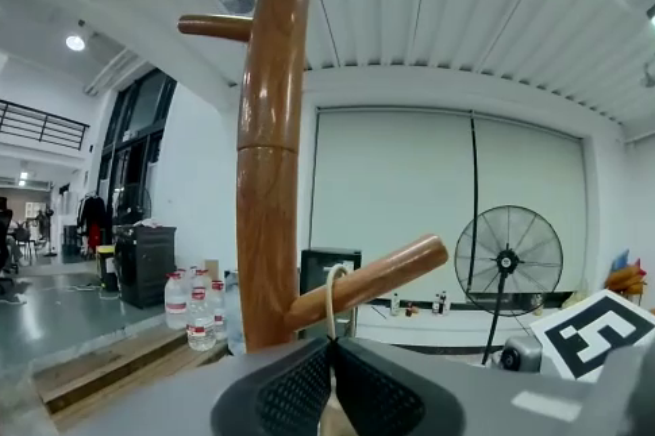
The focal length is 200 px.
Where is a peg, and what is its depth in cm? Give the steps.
Pixel: (374, 282)
Edges: (284, 323), (445, 245)
Size in the image = sqrt((445 - 284)**2 + (323 - 245)**2) = 179 px
Real size ~ 8.9 cm
Distance from the camera = focal length * real size / size in the image = 200 * 8.9 / 179 = 9.9 cm
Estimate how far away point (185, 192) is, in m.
2.21
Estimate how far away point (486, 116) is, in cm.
166.6
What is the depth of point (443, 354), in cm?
168.1
